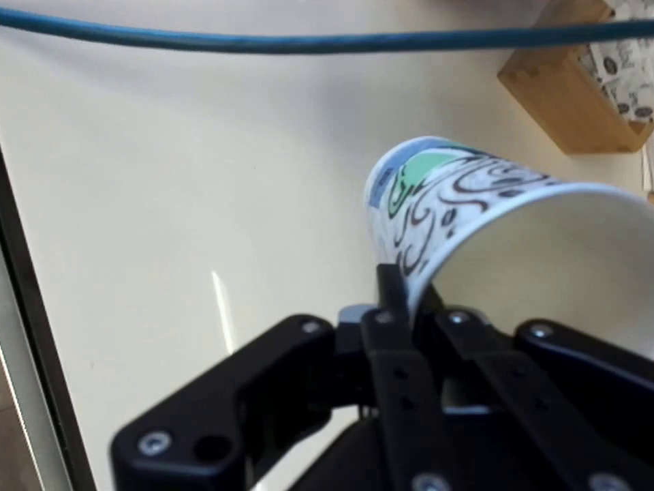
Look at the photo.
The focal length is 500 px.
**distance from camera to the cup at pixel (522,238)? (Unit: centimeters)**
I'd say 19.7 cm.

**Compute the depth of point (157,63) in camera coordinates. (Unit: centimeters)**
About 27.8 cm.

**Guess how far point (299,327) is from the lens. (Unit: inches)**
The depth is 4.7 in.

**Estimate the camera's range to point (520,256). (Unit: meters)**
Roughly 0.200 m.

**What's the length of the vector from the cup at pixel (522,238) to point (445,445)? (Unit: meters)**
~0.137 m

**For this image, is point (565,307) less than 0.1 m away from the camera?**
no

